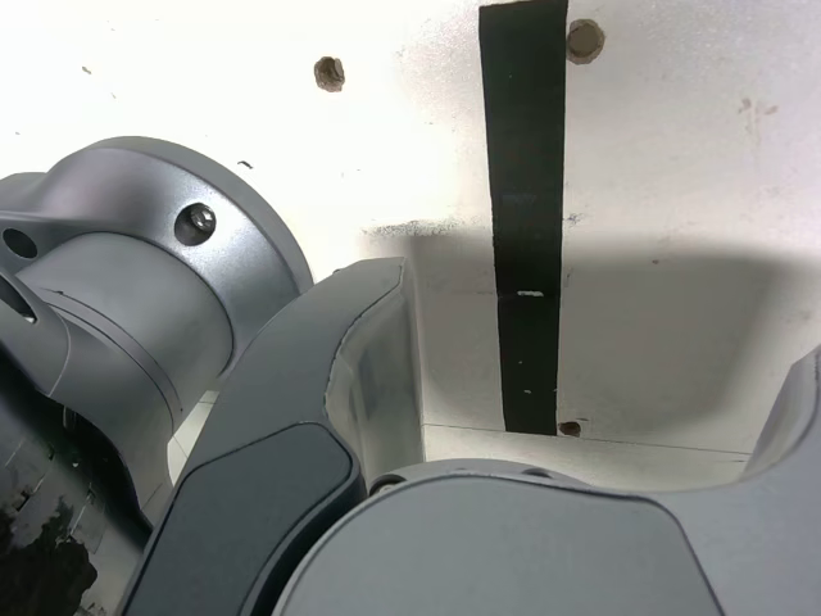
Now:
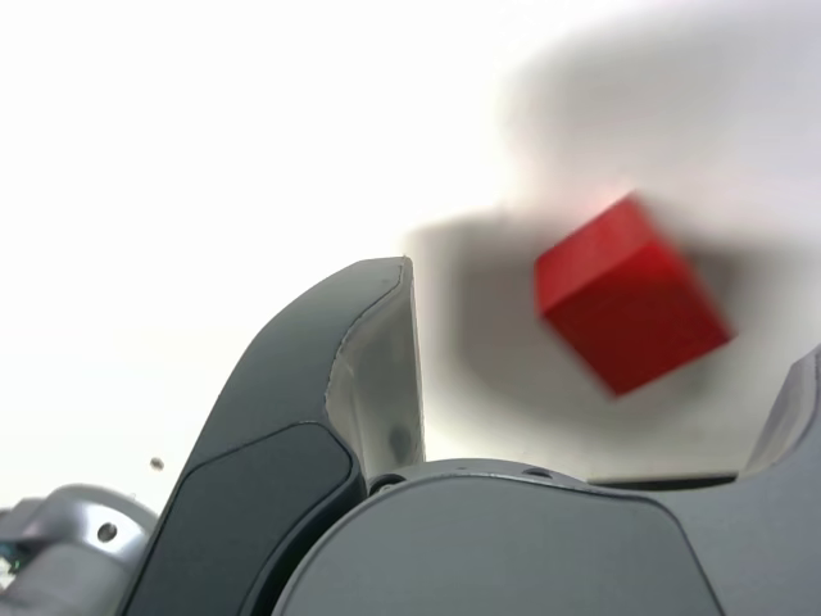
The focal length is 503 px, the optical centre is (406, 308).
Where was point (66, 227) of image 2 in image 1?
out of view
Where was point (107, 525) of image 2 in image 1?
[195, 212]
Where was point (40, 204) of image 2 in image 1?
out of view
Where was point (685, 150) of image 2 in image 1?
out of view
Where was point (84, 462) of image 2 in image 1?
[150, 79]
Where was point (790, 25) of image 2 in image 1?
out of view
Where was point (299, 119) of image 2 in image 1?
out of view
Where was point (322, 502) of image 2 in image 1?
on the gripper
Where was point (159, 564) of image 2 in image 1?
on the gripper
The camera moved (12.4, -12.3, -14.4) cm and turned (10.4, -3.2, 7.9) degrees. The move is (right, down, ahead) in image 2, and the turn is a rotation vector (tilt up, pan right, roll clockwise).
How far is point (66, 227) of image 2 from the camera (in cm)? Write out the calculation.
In image 1: out of view, so can't triangulate
Estimated depth ≈ 21.9 cm
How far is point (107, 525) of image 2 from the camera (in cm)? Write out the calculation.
In image 1: (195, 212)
Lens distortion: small
With the camera's turn undone = (195, 212) rotated by (-10.4, 3.2, -7.9) degrees = (225, 332)
Parallax in y = 332 − 525 = -193 px
Pixels from centre = 332 − 308 = 24 px
Depth = (focal length × move down − pixels from centre × move ahead) / parallax = (503 × (-12.3) − 24 × (-14.4)) / (-193) = (-6186.9 − (-345.6)) / (-193) = -5841.3 / (-193) = 30.3 cm
